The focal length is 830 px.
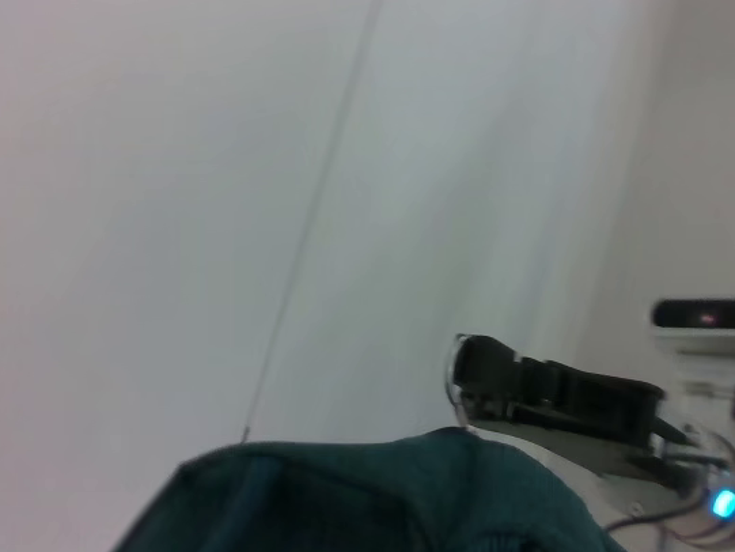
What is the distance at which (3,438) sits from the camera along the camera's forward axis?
1.593 ft

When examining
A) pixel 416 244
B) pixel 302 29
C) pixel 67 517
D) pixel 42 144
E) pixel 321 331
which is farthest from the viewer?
pixel 416 244

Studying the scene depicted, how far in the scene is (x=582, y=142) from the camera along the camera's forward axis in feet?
4.351

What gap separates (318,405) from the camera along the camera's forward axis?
78.4 cm

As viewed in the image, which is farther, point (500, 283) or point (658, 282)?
point (658, 282)

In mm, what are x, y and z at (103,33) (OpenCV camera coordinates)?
(-153, -141, 487)

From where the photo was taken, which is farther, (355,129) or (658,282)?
(658,282)

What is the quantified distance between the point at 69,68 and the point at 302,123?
22.9 centimetres

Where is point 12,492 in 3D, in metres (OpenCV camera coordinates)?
(-0.213, 0.130, 0.501)

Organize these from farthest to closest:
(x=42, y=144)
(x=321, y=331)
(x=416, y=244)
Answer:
(x=416, y=244) → (x=321, y=331) → (x=42, y=144)

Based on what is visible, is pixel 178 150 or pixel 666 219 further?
pixel 666 219

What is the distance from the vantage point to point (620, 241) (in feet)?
5.341

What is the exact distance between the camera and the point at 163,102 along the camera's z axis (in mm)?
537

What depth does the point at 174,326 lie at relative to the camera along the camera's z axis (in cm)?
58.9

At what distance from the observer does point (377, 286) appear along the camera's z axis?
0.833 metres

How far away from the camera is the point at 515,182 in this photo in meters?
1.105

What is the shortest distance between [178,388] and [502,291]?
64.0 centimetres

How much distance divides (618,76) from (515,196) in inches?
17.57

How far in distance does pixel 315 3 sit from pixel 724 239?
1154 mm

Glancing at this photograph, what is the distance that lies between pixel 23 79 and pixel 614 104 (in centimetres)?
118.1

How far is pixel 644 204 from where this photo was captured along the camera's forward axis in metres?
1.629

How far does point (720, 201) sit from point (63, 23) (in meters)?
1.392

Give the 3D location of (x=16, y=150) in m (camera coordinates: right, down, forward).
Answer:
(-0.189, -0.068, 0.453)
